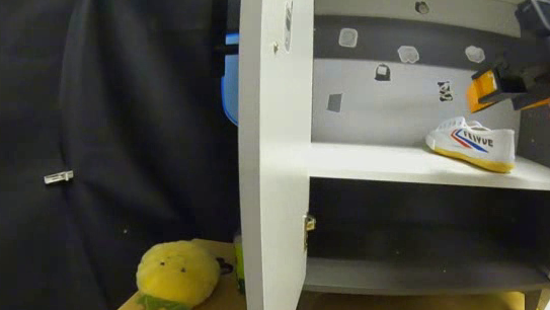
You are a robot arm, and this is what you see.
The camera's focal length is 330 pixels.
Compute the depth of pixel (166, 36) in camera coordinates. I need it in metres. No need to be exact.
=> Maybe 0.82 meters.
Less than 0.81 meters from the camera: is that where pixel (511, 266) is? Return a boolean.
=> True
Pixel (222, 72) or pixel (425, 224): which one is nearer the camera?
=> It's pixel (425, 224).
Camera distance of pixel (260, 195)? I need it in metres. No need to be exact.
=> Looks like 0.21 meters.
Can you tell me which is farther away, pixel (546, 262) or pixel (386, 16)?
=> Pixel (386, 16) is further away.
